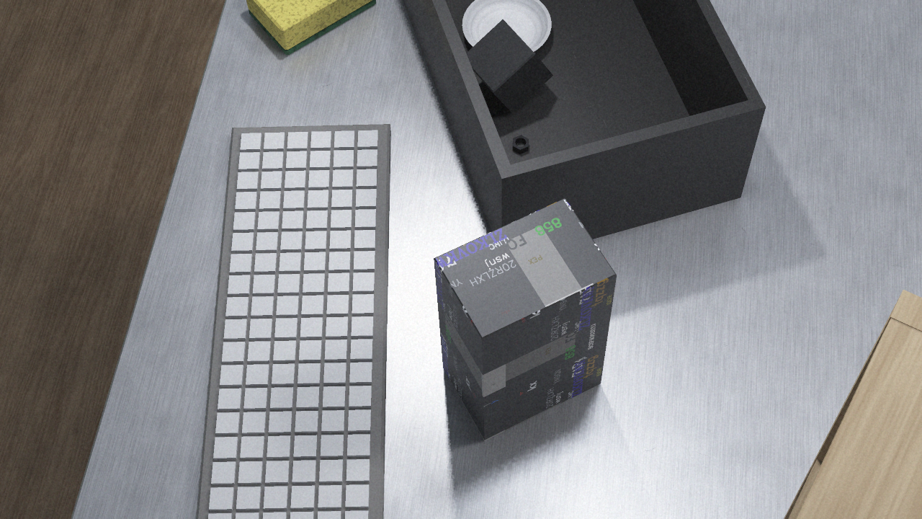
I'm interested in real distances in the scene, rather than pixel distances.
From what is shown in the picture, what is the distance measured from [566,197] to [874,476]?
449mm

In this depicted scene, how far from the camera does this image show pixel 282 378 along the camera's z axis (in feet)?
3.268

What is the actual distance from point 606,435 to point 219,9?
1.390 meters

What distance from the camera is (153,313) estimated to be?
3.432ft

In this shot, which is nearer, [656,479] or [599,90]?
[656,479]

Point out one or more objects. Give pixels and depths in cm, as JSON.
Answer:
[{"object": "keyboard", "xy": [300, 327], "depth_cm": 101.7}, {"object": "box", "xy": [524, 317], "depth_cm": 85.2}]

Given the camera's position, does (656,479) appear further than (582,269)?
Yes

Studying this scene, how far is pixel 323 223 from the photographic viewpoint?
3.487ft

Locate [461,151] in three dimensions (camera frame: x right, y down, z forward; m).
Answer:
(0.000, -0.087, 1.104)

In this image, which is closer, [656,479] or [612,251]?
[656,479]

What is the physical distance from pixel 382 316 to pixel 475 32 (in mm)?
285

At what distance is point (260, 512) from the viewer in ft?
3.110

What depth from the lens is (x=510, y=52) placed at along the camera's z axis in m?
1.088

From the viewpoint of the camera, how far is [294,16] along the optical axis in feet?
3.762

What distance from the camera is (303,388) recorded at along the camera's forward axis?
0.992 meters

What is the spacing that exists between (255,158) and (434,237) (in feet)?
0.524

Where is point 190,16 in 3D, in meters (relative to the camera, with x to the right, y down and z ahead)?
(-0.430, -0.387, 2.169)

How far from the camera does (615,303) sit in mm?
1040
